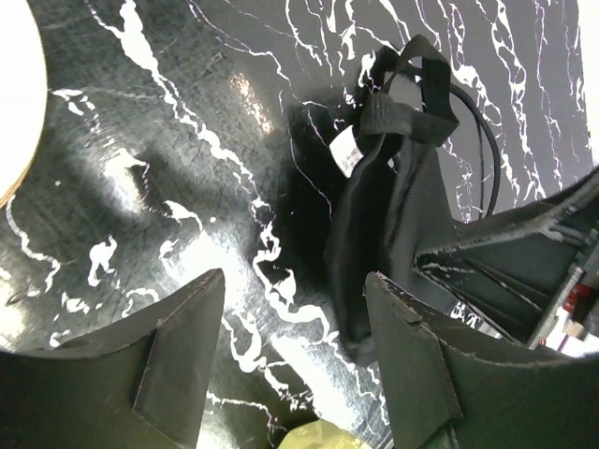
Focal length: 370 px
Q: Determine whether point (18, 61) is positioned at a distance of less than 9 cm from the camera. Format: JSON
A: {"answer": false}
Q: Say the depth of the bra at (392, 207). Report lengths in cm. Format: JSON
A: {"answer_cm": 23.8}
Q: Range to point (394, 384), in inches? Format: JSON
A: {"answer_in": 4.4}
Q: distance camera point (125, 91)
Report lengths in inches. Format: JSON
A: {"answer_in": 6.5}
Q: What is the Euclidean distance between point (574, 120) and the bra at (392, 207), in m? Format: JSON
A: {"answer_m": 0.303}
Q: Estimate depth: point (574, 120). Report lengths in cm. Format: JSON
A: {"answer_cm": 39.4}
